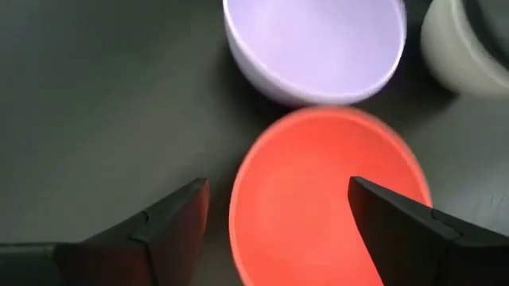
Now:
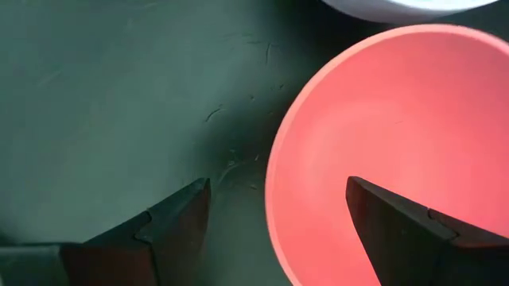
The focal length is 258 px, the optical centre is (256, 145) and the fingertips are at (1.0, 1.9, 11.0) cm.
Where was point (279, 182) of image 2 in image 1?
[240, 215]
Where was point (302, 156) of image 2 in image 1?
[254, 202]
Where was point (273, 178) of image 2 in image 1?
[235, 212]
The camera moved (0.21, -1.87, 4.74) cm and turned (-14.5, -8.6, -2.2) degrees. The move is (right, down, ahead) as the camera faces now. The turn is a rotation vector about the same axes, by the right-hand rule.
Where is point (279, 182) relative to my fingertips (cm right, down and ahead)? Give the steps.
Match in image 1: (240, 215)
Lens distortion: small
Without the rotation = (240, 215) rotated by (14.5, 8.6, 2.2) degrees = (278, 148)
Shift in y = 148 - 182 = -34 px
Pixels from centre = 148 - 145 = 3 px
Depth = (focal length * move down - pixels from centre * move ahead) / shift = (258 * (-1.87) - 3 * 4.74) / (-34) = (-482.46 - 14.22) / (-34) = -496.68 / (-34) = 14.6 cm
Right of the camera = (x - centre x) * depth / focal length = (279 - 256) * 14.6 / 258 = 1.3 cm
Down from the camera = (y - centre y) * depth / focal length = (182 - 145) * 14.6 / 258 = 2.1 cm
From the fingertips = (right, down, depth) - fingertips = (1.3, 2.1, 14.6) - (1.0, 1.9, 11.0) = (0.3, 0.2, 3.6) cm
Would closing now pinch that exact spot? no
